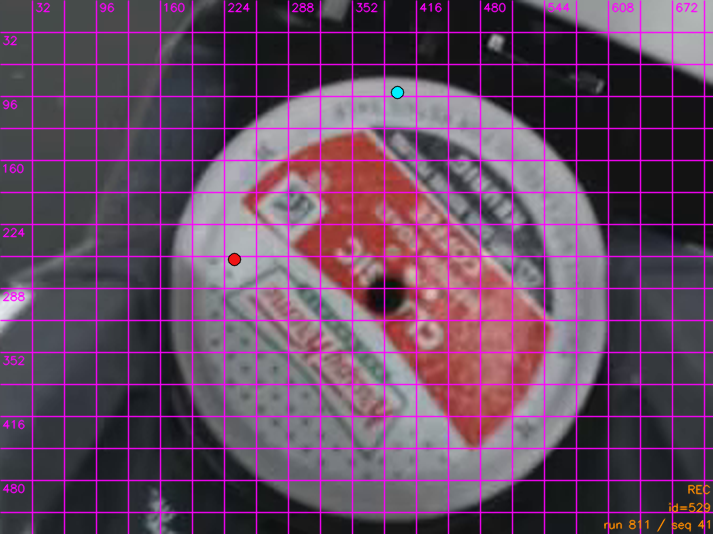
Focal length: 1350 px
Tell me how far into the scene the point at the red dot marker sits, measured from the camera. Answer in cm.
About 11.8 cm.

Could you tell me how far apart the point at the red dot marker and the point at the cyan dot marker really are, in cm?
Roughly 2.1 cm.

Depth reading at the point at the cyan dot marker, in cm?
Roughly 12.0 cm.

